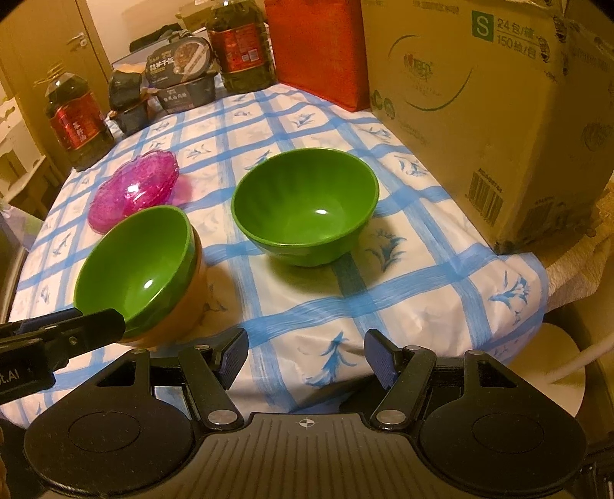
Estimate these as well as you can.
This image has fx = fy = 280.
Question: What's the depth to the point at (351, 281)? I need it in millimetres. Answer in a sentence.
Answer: The point at (351, 281) has a depth from the camera of 305 millimetres.

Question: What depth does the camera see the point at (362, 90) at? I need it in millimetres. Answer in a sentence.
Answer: The distance from the camera to the point at (362, 90) is 500 millimetres.

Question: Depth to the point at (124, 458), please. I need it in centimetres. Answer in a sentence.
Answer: Seen from the camera, the point at (124, 458) lies at a depth of 4 centimetres.

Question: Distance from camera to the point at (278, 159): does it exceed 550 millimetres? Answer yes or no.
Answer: No.

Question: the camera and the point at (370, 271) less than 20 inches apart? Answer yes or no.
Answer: Yes.

